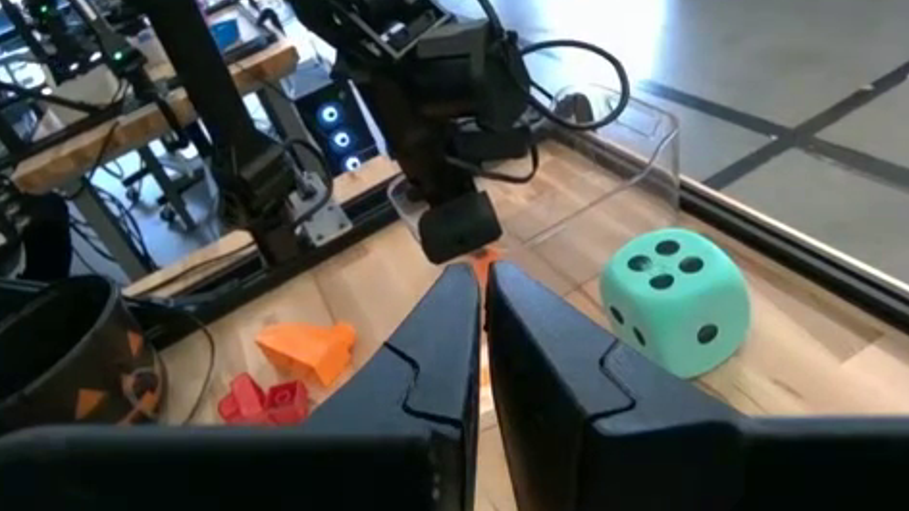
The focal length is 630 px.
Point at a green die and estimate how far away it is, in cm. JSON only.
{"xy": [676, 303], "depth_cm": 42.9}
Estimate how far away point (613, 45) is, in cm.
310.6
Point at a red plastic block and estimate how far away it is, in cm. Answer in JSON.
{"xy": [239, 407], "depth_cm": 55.9}
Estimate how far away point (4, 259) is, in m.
1.669
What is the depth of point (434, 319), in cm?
8.2
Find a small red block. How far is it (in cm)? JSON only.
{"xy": [287, 394], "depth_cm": 56.0}
